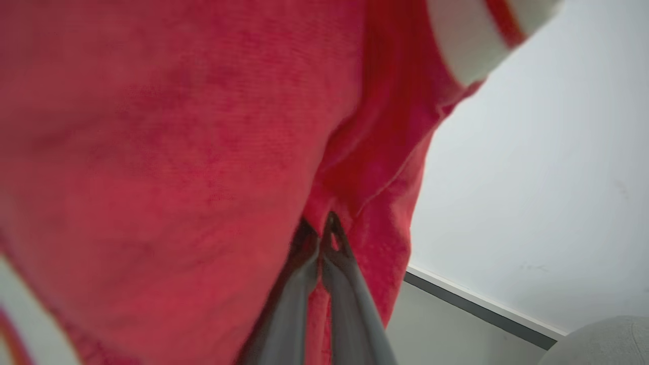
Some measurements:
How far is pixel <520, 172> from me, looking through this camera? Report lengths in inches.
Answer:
About 19.9 in.
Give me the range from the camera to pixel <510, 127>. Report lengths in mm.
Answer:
489 mm, roughly.
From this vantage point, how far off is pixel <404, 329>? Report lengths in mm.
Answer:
Its depth is about 632 mm.
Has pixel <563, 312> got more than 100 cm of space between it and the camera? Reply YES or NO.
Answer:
NO
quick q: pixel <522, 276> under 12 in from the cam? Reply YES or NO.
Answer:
NO
